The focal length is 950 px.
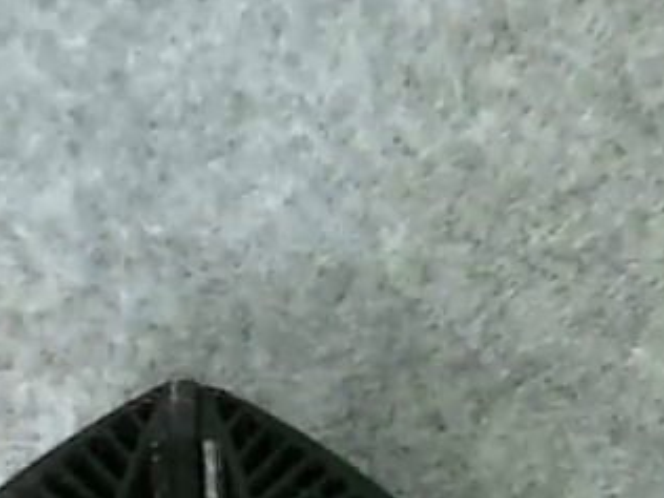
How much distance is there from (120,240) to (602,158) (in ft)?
0.192

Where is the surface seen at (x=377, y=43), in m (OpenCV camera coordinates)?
(0.005, -0.023, 0.110)

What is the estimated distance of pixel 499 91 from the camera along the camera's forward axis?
115 mm

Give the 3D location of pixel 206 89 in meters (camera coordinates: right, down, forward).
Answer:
(-0.014, -0.018, 0.108)

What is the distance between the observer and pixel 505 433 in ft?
0.419

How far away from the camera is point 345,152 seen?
11.3 centimetres

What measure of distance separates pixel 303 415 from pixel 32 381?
34 millimetres

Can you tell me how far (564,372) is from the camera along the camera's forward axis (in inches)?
5.00

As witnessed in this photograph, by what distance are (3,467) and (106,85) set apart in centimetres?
4.9

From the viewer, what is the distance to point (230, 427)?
0.112 m

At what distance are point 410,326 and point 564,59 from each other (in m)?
0.036

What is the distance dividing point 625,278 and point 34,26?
78 millimetres

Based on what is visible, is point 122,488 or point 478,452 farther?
point 478,452

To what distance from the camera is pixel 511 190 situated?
0.389ft

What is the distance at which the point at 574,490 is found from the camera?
13.2cm

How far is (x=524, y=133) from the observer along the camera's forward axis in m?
0.117

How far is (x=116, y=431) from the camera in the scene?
0.112 meters

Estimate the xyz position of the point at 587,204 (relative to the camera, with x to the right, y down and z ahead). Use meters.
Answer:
(0.031, -0.005, 0.121)

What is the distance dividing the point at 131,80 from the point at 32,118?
1.2cm
